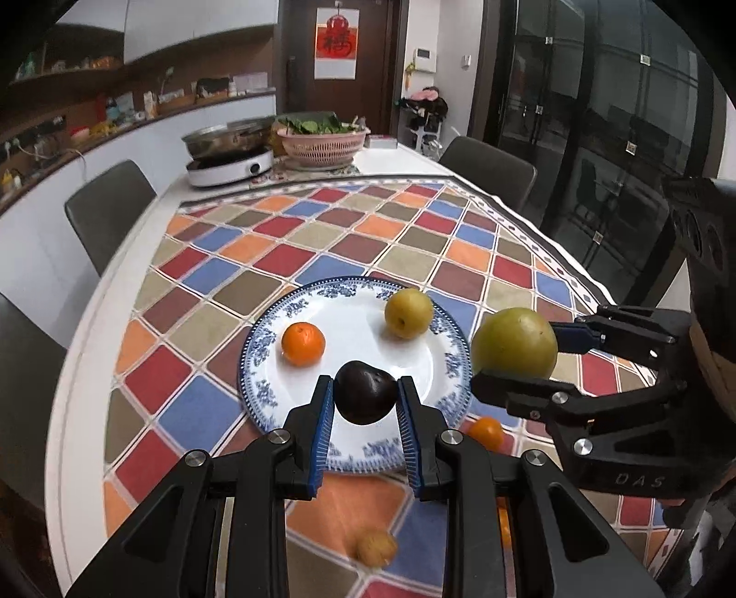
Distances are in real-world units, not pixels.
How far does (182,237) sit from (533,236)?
0.686 m

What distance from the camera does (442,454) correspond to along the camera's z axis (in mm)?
73

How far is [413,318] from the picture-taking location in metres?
0.259

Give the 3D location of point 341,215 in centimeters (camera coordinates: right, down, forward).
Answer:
(-4.2, -17.3, 48.0)

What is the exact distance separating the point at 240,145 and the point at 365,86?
1893mm

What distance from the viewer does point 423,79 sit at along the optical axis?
1.659 metres

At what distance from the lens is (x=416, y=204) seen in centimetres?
54.1

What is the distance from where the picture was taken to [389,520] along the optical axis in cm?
16.4

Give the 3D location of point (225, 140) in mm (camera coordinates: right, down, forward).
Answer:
(-331, -408, 522)

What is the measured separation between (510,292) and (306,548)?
0.376m

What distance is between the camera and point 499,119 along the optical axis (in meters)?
1.393

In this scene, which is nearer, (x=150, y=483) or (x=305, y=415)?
(x=305, y=415)

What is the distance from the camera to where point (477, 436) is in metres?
0.192

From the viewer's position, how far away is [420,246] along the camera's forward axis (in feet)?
1.374

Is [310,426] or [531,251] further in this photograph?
[531,251]

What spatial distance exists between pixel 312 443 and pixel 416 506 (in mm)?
150

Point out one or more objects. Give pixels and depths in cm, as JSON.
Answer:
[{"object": "dark plum", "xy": [365, 399], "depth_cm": 10.9}]

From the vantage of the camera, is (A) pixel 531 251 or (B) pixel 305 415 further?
(A) pixel 531 251
